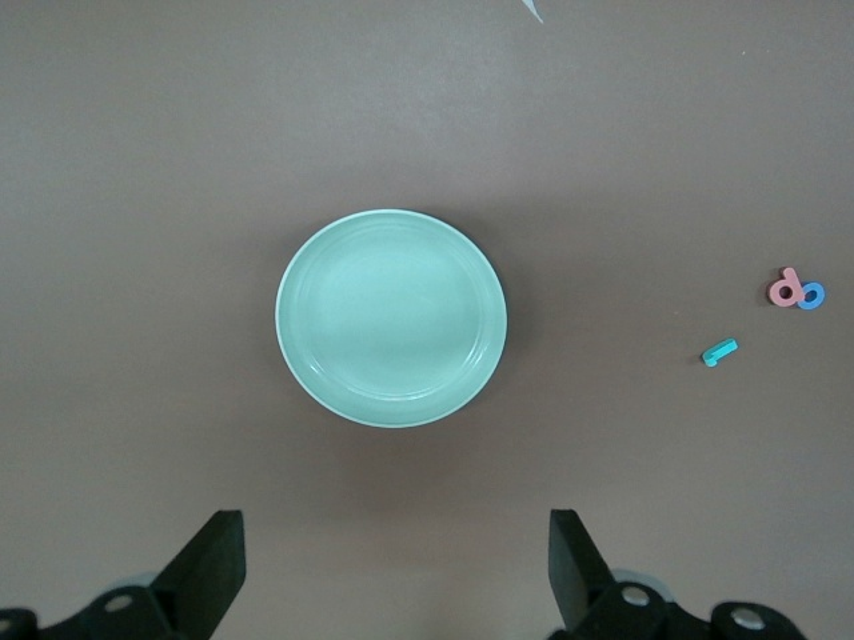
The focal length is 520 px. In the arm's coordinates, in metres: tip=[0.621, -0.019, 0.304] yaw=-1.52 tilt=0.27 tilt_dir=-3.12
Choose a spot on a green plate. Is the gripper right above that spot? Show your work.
Green plate: pixel (392, 310)
Going straight down, the gripper lands at: (421, 275)
Error right in the image ≈ -0.027 m
Error up in the image ≈ -0.031 m
Image right, in the arm's axes = (cos(yaw), sin(yaw)) = (cos(-1.52), sin(-1.52)) = (0.051, -0.999)
Image up, in the arm's axes = (-sin(yaw), cos(yaw)) = (0.999, 0.051)
Move = error right × image right + error up × image up = -0.027 × (0.051, -0.999) + (-0.031) × (0.999, 0.051) = (-0.032, 0.025) m
New position = tip + move = (0.621, -0.019) + (-0.032, 0.025) = (0.589, 0.006) m
Distance to move = √((-0.032)² + 0.025²) = 0.041 m
Lined up (within 0.02 m)? 0.041 ≥ 0.02, so no
